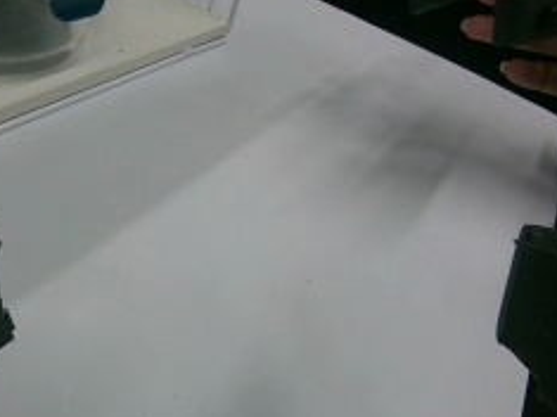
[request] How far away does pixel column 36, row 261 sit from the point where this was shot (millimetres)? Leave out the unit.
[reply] 198
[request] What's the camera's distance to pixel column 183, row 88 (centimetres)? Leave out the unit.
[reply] 34.1
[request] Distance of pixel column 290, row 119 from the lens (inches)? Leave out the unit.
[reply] 14.1
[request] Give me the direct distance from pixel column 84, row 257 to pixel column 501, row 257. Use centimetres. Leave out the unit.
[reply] 23.4
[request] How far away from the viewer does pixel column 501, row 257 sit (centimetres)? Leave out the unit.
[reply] 31.5
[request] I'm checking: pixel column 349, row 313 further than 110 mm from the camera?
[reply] yes
